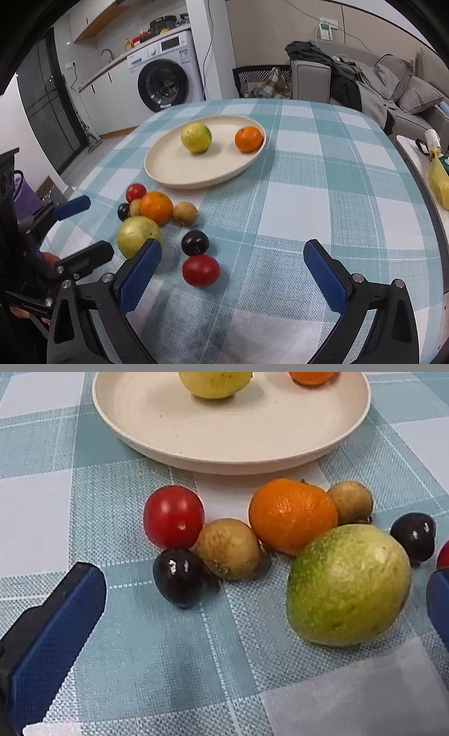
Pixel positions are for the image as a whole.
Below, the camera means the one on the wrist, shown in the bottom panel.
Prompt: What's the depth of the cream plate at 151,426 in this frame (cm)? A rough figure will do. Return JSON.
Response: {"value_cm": 24}

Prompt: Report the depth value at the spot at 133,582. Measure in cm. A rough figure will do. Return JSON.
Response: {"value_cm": 18}

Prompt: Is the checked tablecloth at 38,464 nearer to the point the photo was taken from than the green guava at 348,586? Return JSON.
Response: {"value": false}

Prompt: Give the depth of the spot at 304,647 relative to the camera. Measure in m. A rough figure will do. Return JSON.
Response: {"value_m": 0.16}

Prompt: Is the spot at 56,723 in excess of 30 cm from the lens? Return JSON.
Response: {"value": false}

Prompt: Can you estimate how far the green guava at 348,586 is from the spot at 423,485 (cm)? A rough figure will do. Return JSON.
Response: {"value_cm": 13}

